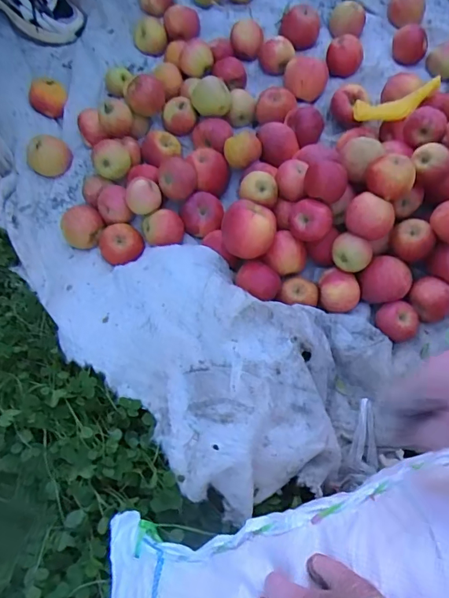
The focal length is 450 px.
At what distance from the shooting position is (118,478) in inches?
23.51

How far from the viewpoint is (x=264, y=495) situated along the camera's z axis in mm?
577

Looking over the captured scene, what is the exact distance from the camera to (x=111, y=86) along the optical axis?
0.844 meters

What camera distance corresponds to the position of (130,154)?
75.7 centimetres

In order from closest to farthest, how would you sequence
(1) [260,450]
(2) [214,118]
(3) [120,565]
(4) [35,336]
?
(3) [120,565] < (1) [260,450] < (4) [35,336] < (2) [214,118]

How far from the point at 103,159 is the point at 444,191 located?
20.52 inches

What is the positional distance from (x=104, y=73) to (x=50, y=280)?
419 mm

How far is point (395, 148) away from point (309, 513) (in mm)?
573

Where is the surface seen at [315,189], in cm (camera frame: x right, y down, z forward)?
(13.4, -16.2, 67.0)

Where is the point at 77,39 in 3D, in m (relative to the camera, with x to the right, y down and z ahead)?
(-0.289, -0.513, 0.892)

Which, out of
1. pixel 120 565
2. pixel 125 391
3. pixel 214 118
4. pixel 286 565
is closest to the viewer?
pixel 286 565

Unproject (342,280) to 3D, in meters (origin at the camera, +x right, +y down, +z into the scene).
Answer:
(0.175, -0.027, 0.674)

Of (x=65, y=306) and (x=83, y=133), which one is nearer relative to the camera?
(x=65, y=306)

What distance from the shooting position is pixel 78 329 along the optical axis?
0.639m

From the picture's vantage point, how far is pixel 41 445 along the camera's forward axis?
619 mm

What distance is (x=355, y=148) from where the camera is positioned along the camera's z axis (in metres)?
0.691

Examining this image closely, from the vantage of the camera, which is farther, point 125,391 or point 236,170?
point 236,170

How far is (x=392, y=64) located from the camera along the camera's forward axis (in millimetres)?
918

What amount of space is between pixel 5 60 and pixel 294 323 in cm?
74.6

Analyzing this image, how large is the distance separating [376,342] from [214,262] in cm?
27.0

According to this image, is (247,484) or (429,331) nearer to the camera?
(247,484)

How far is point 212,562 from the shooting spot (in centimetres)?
48.4

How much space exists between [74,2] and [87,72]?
0.160m
